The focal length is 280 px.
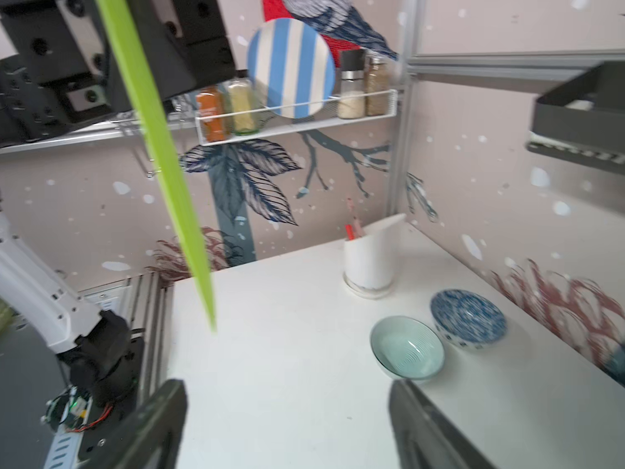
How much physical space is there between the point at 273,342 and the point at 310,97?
0.501 m

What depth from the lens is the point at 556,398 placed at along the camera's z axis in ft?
1.535

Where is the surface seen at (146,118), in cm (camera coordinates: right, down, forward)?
(-4.9, -3.2, 7.7)

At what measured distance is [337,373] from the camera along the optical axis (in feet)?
1.627

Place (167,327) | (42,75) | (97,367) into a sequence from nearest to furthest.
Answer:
1. (42,75)
2. (97,367)
3. (167,327)

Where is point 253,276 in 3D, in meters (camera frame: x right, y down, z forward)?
(-0.153, 0.099, 0.707)

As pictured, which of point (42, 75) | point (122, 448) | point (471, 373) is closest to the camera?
point (122, 448)

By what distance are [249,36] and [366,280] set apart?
55.2 cm

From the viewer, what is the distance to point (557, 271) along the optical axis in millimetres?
564

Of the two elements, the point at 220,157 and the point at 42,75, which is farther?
the point at 220,157

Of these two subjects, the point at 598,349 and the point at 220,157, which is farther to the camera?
the point at 220,157

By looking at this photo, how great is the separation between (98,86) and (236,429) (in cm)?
45.2

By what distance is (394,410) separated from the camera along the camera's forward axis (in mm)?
96

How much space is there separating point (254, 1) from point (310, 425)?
74.5cm

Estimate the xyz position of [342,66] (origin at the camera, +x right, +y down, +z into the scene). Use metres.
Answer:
(0.064, -0.345, 0.625)

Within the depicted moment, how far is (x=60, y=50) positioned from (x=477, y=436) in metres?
0.579

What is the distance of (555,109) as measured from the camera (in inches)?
13.95

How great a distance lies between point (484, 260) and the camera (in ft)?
2.280

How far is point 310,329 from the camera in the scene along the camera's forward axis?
1.880 ft

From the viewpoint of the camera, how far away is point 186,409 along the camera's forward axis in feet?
0.312

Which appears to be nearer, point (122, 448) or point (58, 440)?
point (122, 448)

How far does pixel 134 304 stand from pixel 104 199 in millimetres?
243

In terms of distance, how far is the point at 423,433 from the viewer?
0.078 metres
